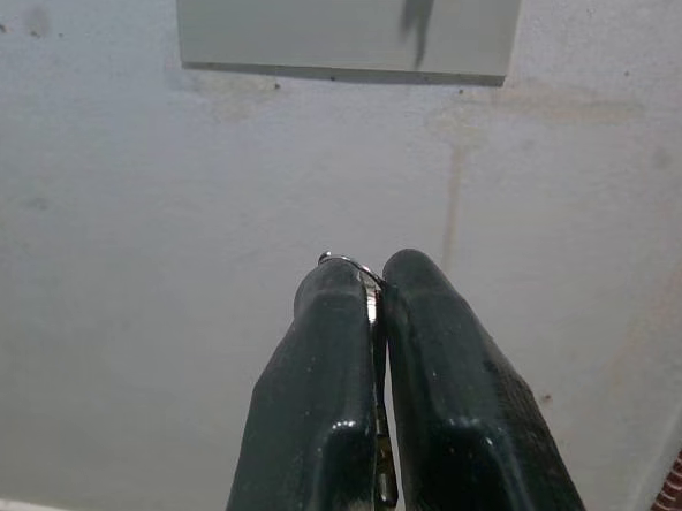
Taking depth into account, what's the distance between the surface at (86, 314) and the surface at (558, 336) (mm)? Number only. 568
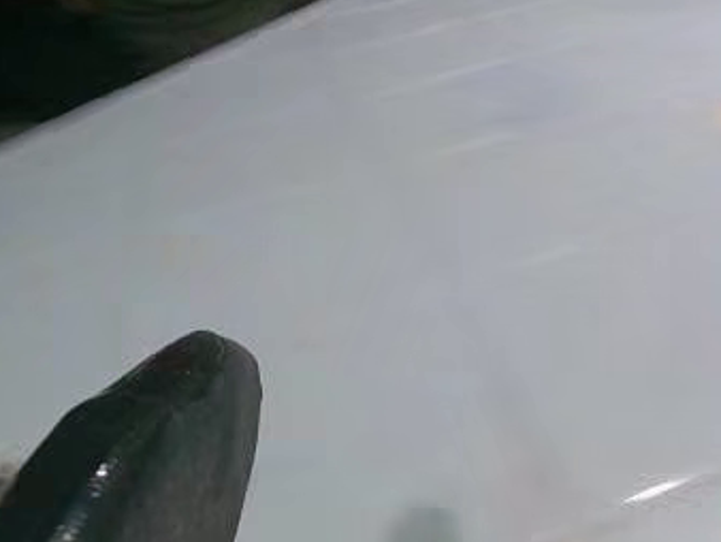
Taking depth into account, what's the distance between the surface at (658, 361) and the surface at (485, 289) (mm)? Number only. 66
